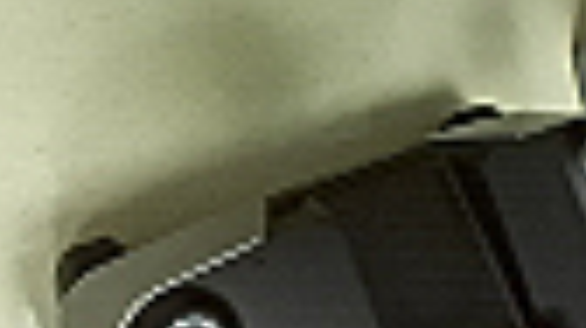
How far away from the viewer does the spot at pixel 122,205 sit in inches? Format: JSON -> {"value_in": 31}
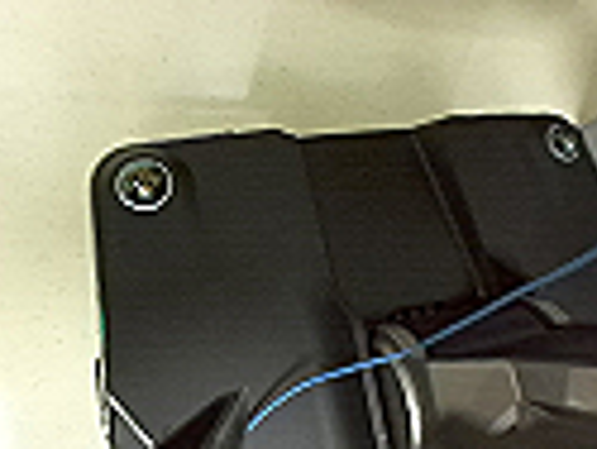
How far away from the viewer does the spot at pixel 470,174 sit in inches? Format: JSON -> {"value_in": 21}
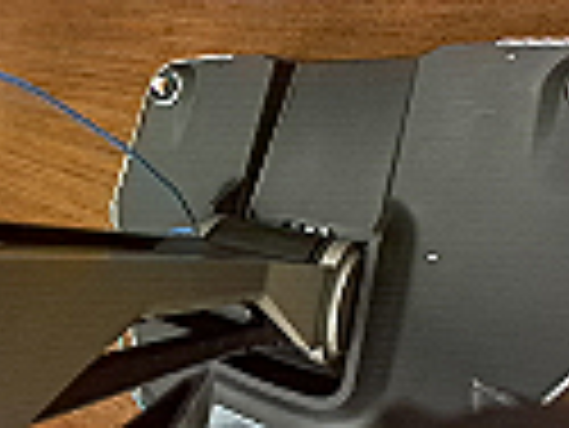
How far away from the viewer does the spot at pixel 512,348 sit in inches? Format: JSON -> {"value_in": 15}
